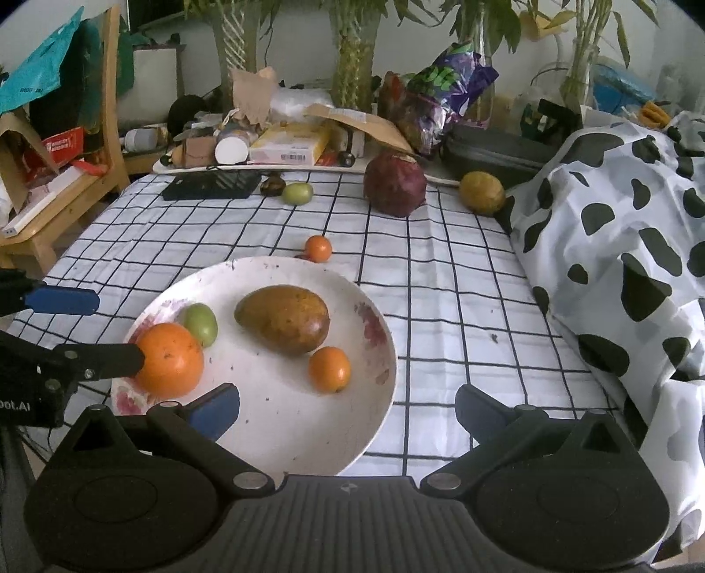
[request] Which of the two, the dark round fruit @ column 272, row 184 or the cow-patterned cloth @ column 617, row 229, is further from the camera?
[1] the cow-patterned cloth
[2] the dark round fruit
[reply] 2
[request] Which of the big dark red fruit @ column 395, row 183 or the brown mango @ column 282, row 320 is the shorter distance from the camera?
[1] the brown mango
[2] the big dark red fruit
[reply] 1
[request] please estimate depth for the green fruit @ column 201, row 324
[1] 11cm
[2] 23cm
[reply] 2
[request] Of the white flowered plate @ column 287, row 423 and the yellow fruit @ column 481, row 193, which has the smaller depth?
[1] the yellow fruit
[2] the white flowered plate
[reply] 2
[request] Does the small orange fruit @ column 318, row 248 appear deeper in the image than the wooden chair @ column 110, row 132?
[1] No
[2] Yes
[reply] 1
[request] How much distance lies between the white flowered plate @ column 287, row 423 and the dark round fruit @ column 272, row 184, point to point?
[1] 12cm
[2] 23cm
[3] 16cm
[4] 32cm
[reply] 4
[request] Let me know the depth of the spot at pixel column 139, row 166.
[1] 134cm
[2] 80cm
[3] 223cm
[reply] 2
